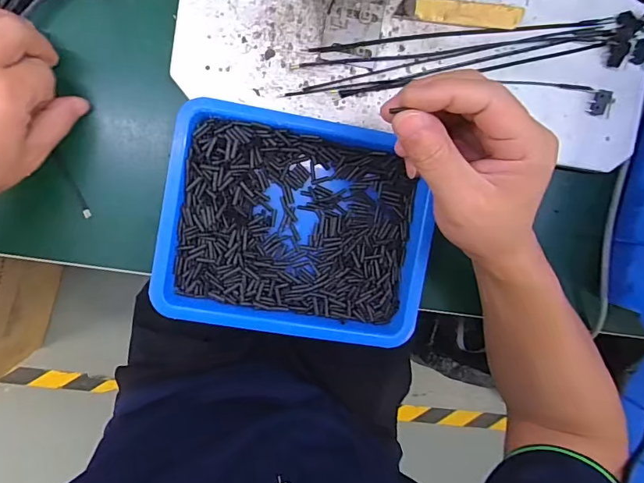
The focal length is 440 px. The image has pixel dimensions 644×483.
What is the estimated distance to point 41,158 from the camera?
0.303m

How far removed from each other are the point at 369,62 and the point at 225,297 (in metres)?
0.221

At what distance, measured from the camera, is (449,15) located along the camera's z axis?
0.357m

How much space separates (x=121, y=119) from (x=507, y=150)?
28.7 centimetres

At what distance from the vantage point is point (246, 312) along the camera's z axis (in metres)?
0.361

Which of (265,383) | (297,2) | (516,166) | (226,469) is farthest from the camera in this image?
(265,383)

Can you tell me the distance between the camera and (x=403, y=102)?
246mm

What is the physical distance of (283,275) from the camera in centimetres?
37.0

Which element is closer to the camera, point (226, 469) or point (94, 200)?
point (226, 469)

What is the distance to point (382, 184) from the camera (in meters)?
0.376

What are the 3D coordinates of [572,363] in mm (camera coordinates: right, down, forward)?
(190, 92, 354)

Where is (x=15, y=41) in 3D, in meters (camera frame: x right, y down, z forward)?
(-0.203, -0.133, 0.278)

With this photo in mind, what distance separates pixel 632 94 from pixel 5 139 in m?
0.489

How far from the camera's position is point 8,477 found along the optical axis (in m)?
0.866

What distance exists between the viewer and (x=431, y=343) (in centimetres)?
75.1

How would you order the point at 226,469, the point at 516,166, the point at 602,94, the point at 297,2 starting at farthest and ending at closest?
the point at 602,94, the point at 297,2, the point at 226,469, the point at 516,166

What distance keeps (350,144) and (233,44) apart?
0.395 feet

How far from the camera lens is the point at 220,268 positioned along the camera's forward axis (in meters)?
0.355

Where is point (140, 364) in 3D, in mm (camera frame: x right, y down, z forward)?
(-215, 144, 516)

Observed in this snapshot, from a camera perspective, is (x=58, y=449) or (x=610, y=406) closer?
(x=610, y=406)

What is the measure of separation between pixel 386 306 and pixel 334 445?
0.400 feet

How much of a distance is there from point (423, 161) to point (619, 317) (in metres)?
0.270

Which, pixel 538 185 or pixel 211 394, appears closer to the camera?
pixel 538 185
